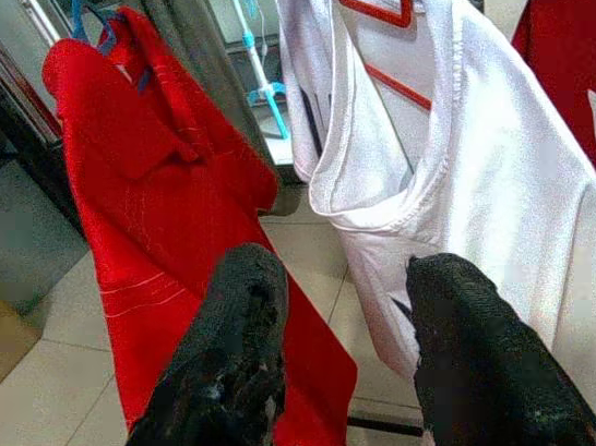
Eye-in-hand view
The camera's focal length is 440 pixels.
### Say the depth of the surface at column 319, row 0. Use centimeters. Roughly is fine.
36

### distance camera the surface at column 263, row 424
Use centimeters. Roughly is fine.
7

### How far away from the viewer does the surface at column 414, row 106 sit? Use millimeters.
342

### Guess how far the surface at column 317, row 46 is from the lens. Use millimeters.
411

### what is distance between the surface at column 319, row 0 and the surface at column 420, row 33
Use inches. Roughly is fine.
4

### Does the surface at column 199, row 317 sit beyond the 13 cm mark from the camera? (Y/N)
N

